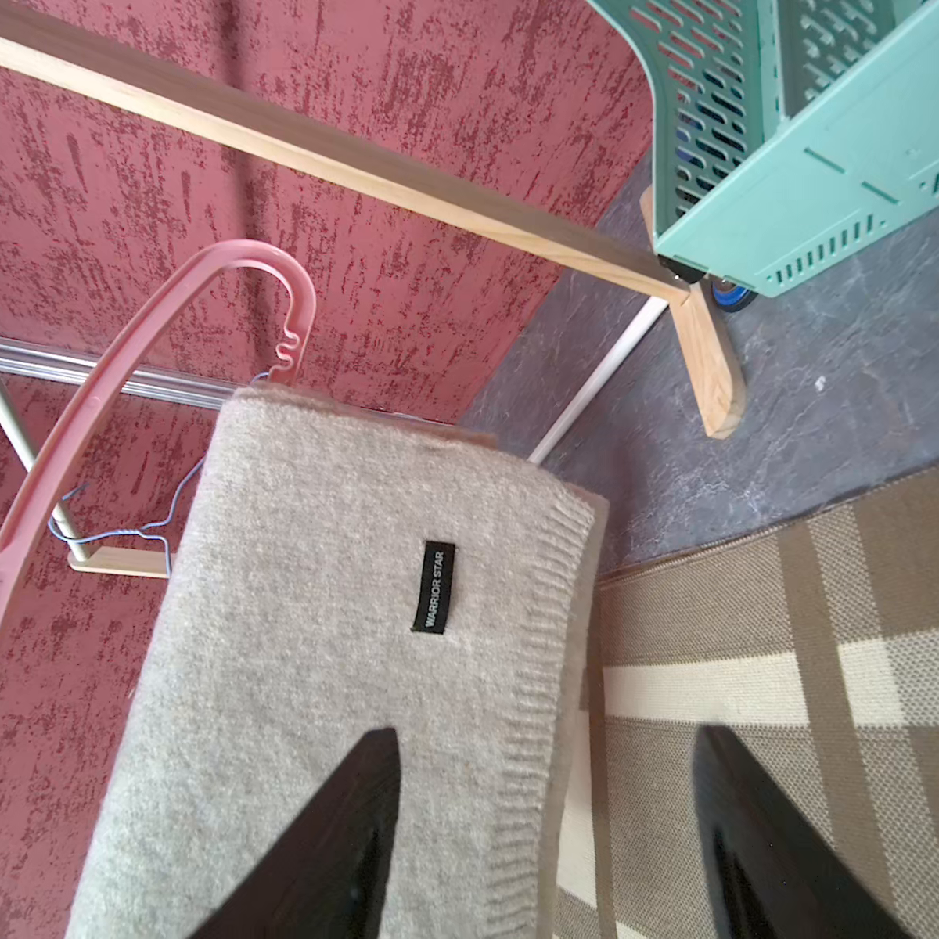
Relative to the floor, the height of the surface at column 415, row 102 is 7.5 in.
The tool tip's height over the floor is 7.7 in.
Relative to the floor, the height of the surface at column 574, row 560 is 3.1 in.
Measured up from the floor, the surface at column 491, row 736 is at 4.8 in.
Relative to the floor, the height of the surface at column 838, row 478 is 0.0 in.
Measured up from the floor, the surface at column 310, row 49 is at 10.9 in.
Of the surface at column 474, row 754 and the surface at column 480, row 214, the surface at column 474, row 754 is lower.
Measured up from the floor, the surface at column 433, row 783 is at 6.0 in.
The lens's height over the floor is 9.6 in.
